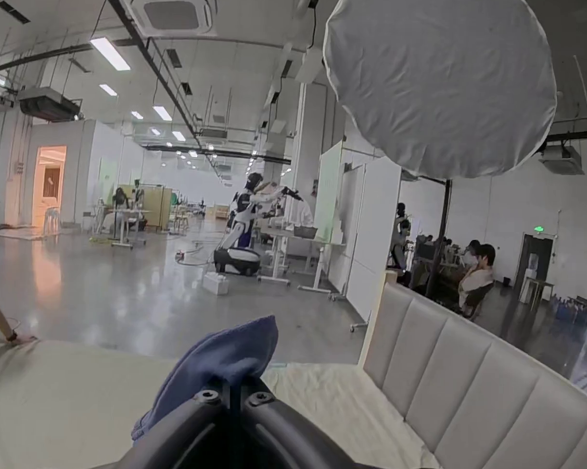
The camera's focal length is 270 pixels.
Judging by eye, point 270,169 is 6.32 meters from the camera.
The picture puts point 254,163 at a depth of 6.24 meters.
Between point 378,224 and point 187,162, the greater distance from the camera belongs to point 187,162.
Judging by eye, point 386,448 is 0.58 meters from the camera.
Of the two, point 313,98 and point 470,175, the farther is point 313,98.
As the crow flies, point 470,175 to point 386,448 is 0.94 meters.
